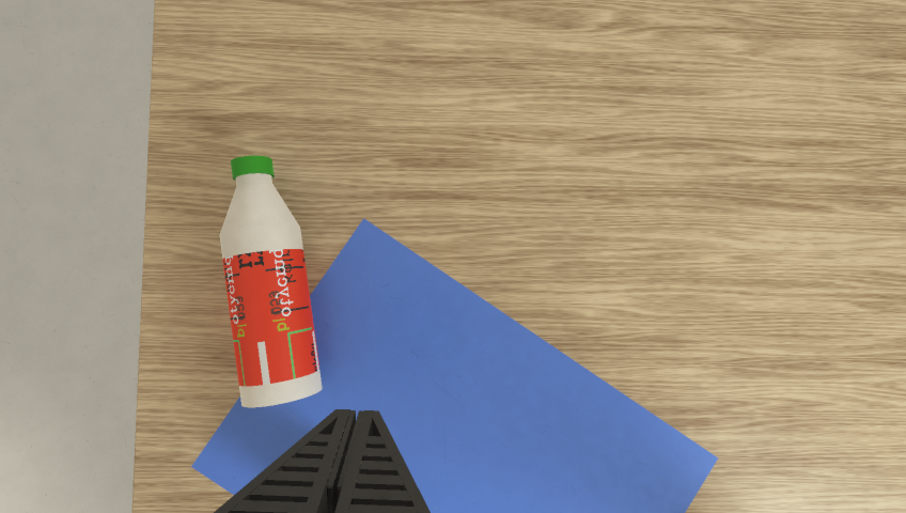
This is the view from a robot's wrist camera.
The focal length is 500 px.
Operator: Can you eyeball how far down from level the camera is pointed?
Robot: about 86 deg
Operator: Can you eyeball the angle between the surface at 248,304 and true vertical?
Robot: about 76 deg
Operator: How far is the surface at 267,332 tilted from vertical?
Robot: about 82 deg
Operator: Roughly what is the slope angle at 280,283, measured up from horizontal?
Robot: about 34 deg
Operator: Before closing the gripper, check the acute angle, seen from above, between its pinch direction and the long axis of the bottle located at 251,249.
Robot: about 79 deg
